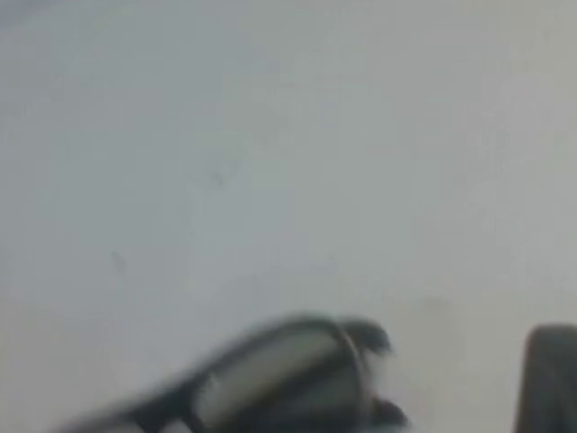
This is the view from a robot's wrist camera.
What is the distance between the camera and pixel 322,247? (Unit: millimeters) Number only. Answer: 497
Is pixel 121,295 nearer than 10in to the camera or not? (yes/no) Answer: No
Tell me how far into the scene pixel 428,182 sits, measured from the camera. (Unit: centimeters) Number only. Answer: 50.5
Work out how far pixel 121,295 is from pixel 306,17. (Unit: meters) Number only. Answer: 0.256
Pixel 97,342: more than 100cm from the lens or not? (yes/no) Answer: No
